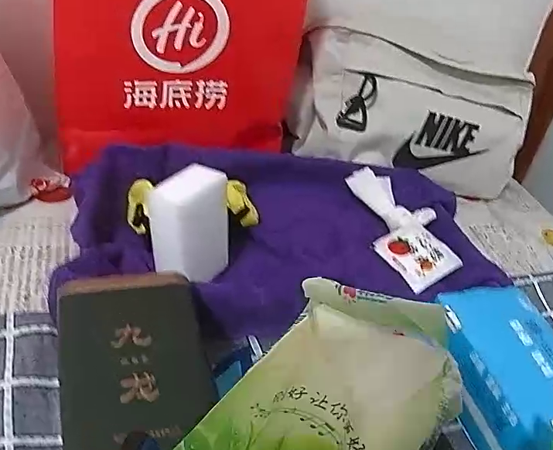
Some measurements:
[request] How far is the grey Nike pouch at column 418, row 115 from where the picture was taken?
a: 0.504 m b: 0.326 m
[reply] a
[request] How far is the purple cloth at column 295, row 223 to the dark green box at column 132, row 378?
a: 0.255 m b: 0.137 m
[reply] a
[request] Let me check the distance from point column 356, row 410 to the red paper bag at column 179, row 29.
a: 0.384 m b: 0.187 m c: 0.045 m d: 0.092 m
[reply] a
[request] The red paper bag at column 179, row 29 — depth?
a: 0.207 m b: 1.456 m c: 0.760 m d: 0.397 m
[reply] d
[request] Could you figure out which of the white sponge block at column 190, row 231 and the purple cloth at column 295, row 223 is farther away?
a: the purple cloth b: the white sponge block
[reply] a
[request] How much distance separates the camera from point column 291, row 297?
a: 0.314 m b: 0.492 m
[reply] a
